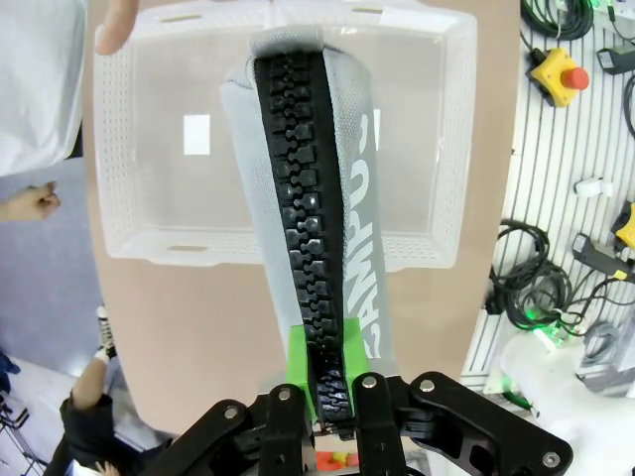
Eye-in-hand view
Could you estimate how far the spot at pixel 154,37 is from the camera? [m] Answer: Depth: 0.373 m.
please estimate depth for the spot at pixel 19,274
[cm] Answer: Estimated at 154.1 cm.
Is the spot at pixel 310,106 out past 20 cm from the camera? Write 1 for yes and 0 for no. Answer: 0
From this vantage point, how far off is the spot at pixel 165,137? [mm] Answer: Around 424 mm.
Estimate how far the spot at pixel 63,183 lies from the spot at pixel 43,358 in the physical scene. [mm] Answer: Roughly 1253 mm in a straight line.
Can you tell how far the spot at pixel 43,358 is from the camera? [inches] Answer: 69.2 in, roughly.
